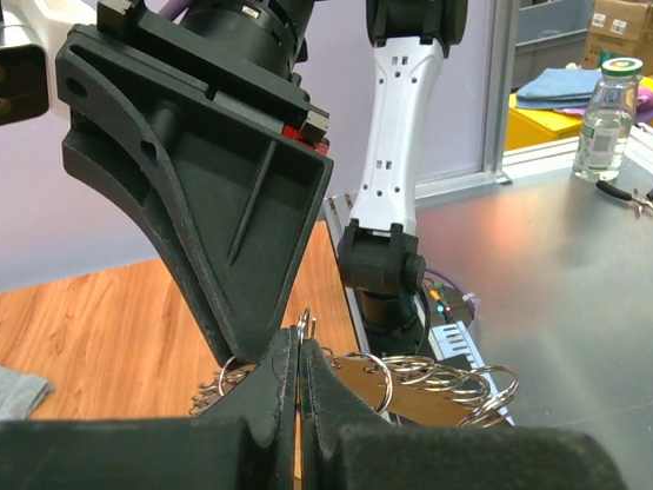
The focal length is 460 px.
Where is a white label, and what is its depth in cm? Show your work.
Location: (597, 140)
Edge pixels: (594, 168), (600, 129)
Span in pixels = √((600 − 594)² + (168 − 129)²) = 39 px
Real span ≈ 5.9 cm
Depth = focal length × real span ÷ span in pixels = 460 × 5.9 ÷ 39 = 69.6 cm
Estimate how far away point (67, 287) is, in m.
0.78
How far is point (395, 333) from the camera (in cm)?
55.3
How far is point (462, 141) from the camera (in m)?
0.77
